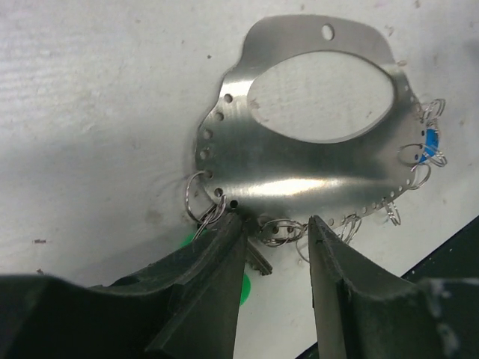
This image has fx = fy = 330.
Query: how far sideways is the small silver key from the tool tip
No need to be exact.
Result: left 0.01 m
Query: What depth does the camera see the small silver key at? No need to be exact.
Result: approx. 0.17 m
